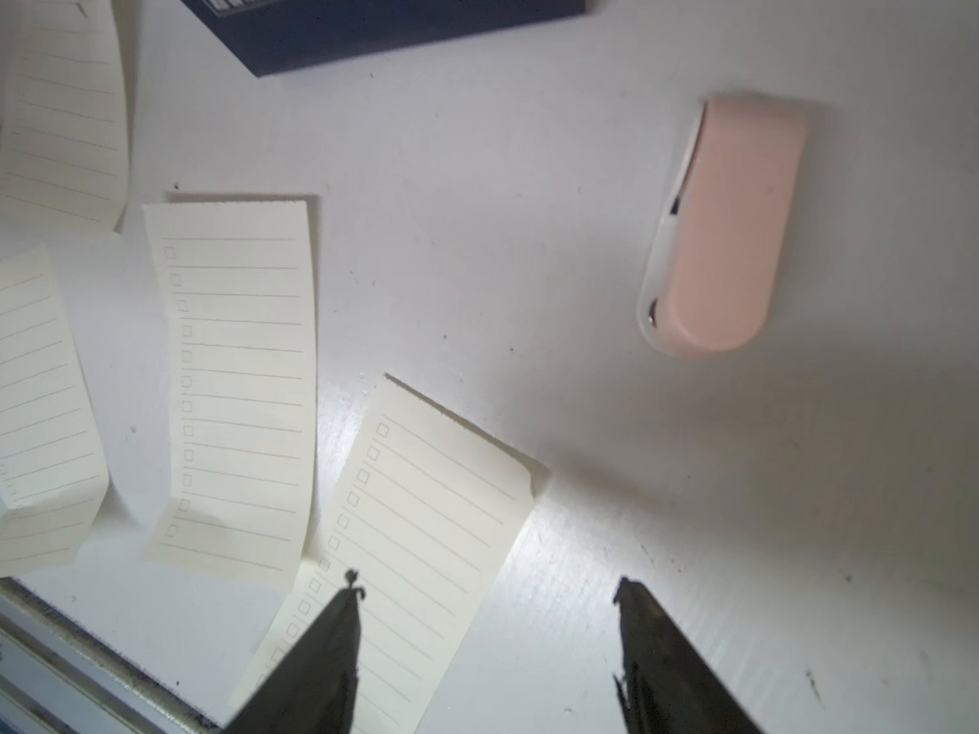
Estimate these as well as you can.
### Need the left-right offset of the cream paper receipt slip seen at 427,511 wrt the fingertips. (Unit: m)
left by 0.022m

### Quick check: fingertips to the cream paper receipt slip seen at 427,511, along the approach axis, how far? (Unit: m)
0.063m

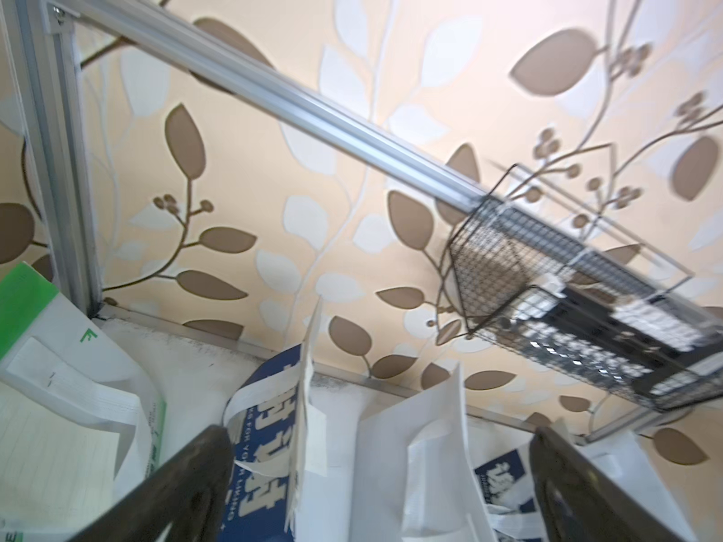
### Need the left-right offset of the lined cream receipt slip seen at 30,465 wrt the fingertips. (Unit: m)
left by 0.239m

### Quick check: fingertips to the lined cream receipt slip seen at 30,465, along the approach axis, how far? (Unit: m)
0.066m

